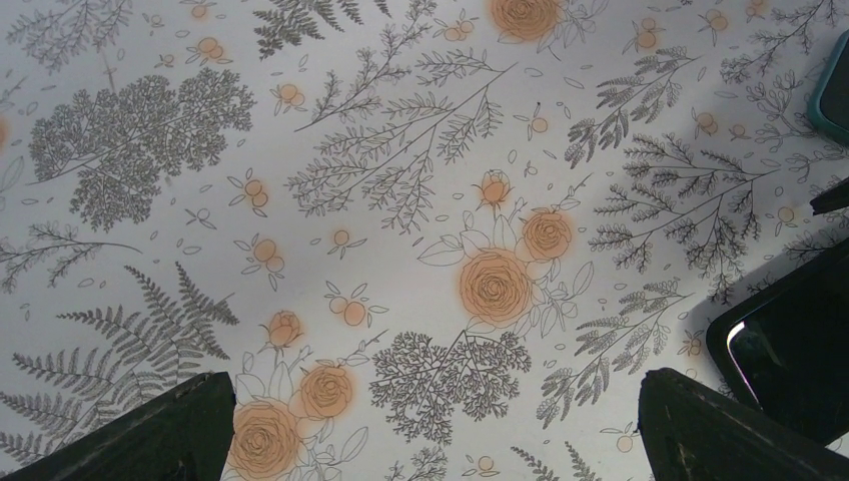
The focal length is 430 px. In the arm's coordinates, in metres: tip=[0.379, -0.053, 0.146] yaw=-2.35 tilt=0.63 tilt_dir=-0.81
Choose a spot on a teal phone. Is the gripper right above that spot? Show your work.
Teal phone: pixel (826, 115)
Where the gripper would land: (431, 355)
Error right in the picture ~ 0.227 m
Error up in the picture ~ 0.129 m
Picture right, in the arm's axes = (cos(yaw), sin(yaw)) = (cos(-2.35), sin(-2.35)) = (-0.703, -0.711)
Picture up, in the arm's axes = (-sin(yaw), cos(yaw)) = (0.711, -0.703)
Move = error right * picture right + error up * picture up = 0.227 * (-0.703, -0.711) + 0.129 * (0.711, -0.703) = (-0.068, -0.252) m
New position = tip + move = (0.379, -0.053) + (-0.068, -0.252) = (0.311, -0.305) m
Distance to move = sqrt((-0.068)**2 + (-0.252)**2) = 0.261 m
Lined up (within 0.02 m)? 0.261 >= 0.02, so no
